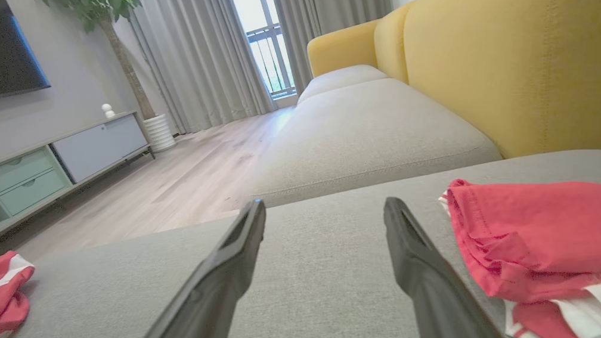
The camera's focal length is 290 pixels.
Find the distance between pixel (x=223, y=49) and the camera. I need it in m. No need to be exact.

approximately 3.62 m

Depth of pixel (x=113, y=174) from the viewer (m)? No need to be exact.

approximately 2.87 m

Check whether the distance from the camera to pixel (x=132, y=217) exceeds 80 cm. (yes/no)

yes

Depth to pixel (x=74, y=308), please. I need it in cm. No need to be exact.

approximately 33 cm

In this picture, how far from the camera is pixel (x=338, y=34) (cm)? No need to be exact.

approximately 261 cm

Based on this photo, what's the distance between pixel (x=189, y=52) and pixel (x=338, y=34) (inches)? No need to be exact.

approximately 79 in

